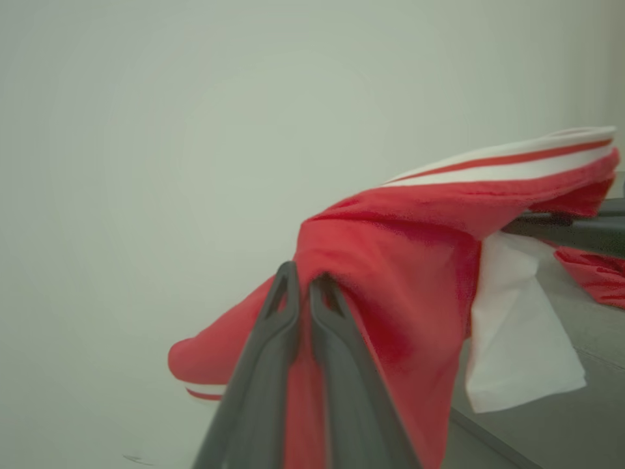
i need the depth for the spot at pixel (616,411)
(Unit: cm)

37.6 centimetres

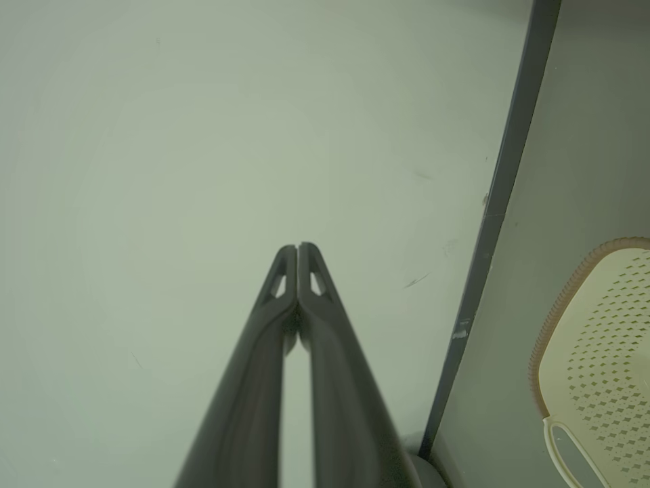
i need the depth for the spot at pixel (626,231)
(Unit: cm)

47.5 centimetres

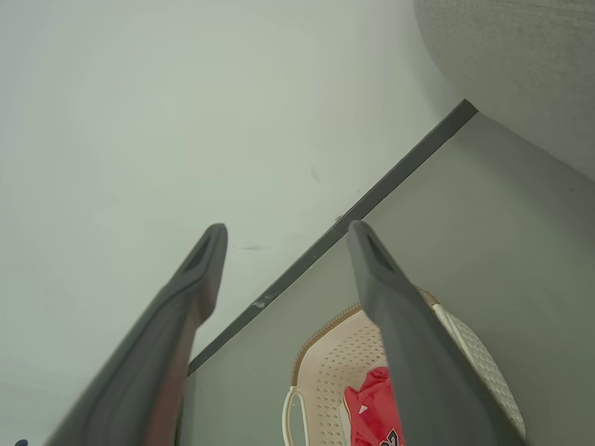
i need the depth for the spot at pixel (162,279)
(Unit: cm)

79.4 centimetres

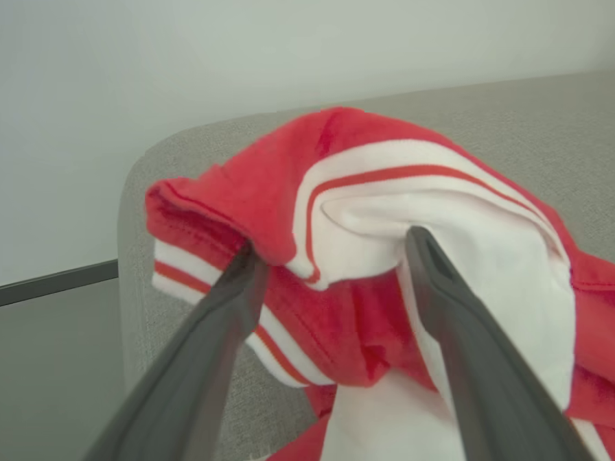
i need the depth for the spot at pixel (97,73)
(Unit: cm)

37.2 centimetres

